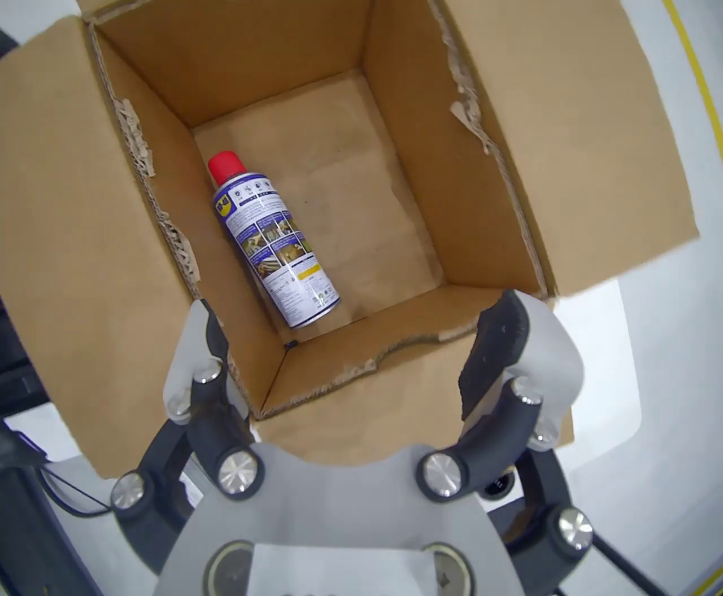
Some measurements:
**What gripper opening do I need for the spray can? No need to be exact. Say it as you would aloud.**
Six centimetres.

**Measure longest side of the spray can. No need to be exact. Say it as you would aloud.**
Nineteen centimetres.

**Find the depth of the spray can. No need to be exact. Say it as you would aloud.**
Twenty-five centimetres.

